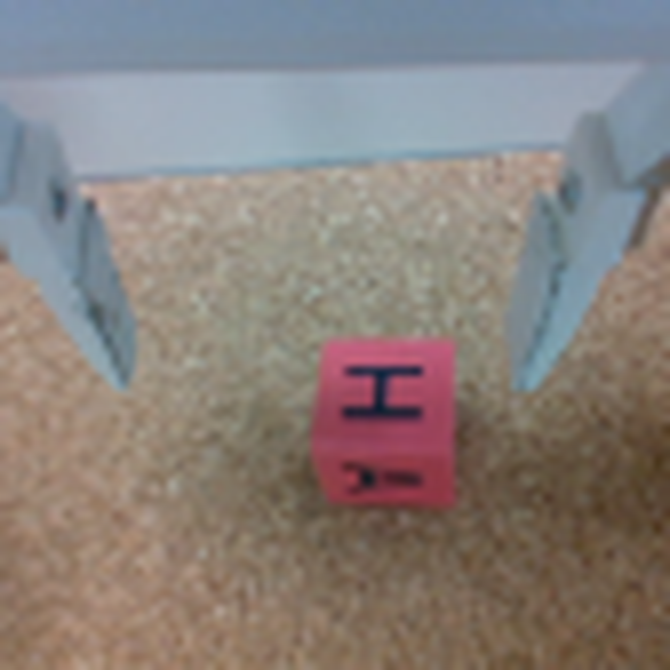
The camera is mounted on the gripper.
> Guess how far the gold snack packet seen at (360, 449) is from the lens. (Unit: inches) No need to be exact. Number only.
no gold snack packet in this image
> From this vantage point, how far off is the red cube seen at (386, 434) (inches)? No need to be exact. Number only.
8
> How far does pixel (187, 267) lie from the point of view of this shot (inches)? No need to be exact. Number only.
12
